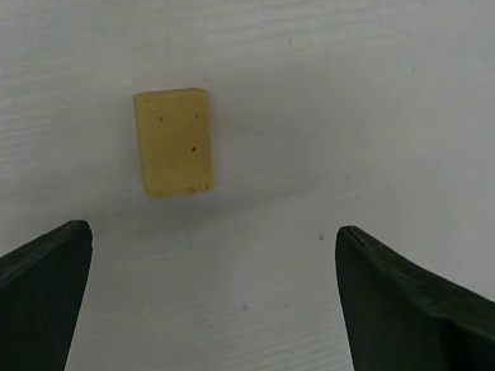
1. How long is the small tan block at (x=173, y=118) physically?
roughly 3.3cm
